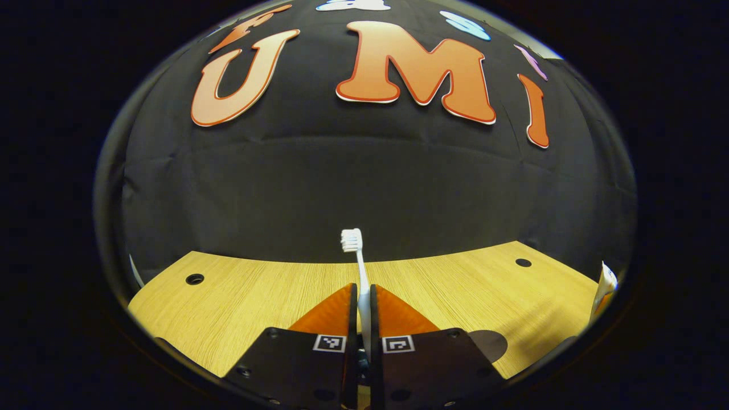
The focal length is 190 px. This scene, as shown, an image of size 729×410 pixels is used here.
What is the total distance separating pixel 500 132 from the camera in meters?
0.348

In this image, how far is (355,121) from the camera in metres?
0.317

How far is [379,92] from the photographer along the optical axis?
0.964ft

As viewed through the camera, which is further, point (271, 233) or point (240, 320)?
point (271, 233)

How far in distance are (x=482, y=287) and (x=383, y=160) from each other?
371mm

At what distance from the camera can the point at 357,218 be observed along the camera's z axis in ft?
1.312

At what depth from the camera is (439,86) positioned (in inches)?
11.50

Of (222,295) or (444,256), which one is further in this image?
(444,256)

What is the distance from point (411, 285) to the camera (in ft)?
1.091

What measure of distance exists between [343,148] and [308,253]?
28.5 cm

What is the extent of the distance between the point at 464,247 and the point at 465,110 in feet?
1.393

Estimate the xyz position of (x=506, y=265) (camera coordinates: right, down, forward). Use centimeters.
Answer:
(37.8, 16.8, 35.4)

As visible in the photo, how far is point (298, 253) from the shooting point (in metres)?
0.416

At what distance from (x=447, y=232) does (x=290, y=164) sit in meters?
0.421

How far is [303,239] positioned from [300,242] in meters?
0.012

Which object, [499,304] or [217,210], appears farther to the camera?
[217,210]

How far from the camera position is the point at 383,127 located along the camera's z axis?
0.327 metres

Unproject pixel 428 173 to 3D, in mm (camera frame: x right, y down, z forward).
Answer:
(141, -90, 376)

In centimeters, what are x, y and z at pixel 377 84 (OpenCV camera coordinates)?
(2.7, -28.7, 28.6)

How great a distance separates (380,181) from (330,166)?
0.109 metres

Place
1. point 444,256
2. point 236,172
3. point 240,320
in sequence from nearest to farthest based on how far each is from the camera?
point 240,320
point 236,172
point 444,256

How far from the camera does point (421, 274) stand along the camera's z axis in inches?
14.56

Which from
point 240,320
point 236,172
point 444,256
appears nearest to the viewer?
point 240,320
